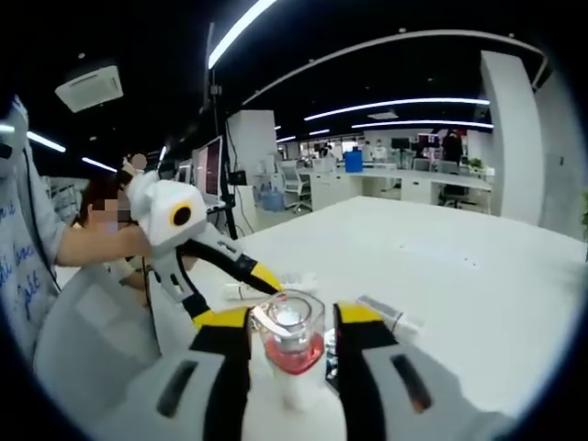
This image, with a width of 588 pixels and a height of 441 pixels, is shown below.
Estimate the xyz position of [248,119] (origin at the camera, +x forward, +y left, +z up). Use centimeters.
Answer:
(428.7, 109.0, 247.6)

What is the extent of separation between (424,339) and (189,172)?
1.647 m

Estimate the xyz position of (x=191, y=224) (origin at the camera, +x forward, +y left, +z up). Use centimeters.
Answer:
(18.6, 10.7, -0.6)

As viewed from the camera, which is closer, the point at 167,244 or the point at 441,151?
the point at 167,244

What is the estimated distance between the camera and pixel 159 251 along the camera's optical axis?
0.162 m

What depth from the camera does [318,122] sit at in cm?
500.0

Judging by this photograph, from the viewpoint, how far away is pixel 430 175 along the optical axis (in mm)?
2195

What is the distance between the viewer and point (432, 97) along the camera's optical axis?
108.26 inches

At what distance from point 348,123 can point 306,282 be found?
18.566 feet

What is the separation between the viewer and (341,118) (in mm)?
4823

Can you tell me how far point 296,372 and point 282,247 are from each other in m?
0.476

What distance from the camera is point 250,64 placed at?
7.758 feet

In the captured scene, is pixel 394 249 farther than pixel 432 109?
No

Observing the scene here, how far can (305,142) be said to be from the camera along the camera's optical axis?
5286mm

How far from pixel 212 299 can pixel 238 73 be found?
3.639 metres

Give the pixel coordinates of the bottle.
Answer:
[290,354]

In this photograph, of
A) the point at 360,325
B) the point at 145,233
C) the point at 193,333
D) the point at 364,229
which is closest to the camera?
the point at 360,325

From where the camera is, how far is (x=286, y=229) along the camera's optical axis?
0.720 m
